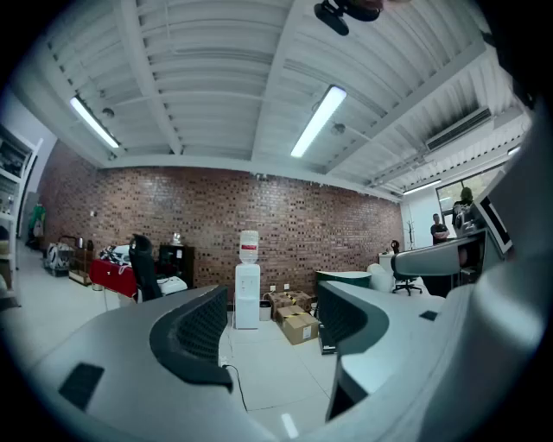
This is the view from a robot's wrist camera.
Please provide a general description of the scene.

The photo is a wide, fisheye view of an indoor workspace with a brick wall, a pale floor and a white beamed ceiling fitted with long lights. Curved grey desks with dark edges fill the foreground, while a white water dispenser and cardboard boxes stand near the wall. Further furniture is visible on both sides, and a person in dark clothing stands in the background on the right.

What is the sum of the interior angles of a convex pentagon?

The interior angles of a convex pentagon sum to 540 degrees.

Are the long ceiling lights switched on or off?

The long ceiling lights are switched on.

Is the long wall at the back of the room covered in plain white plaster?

No, the long wall at the back of the room is made of brick.

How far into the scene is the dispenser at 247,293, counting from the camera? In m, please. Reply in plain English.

The distance between the lens and the dispenser at 247,293 is 1.48 m.

